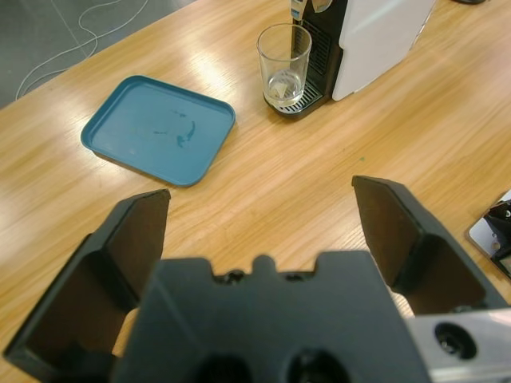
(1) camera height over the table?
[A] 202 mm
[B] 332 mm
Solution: B
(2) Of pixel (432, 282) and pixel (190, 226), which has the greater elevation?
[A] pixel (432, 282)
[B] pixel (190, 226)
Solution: A
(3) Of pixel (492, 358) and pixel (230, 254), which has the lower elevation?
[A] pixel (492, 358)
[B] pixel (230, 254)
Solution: B
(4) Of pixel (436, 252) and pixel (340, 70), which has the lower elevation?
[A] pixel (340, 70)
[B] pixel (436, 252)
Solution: A
